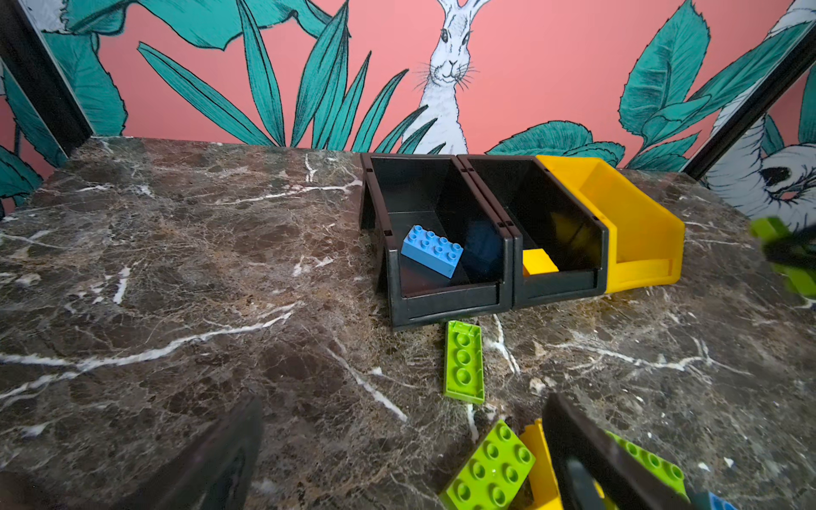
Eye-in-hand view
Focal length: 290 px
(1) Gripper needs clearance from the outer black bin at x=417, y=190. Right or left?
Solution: left
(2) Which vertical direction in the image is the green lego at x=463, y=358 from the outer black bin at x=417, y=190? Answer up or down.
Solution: down
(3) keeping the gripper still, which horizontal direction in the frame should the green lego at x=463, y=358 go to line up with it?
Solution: left
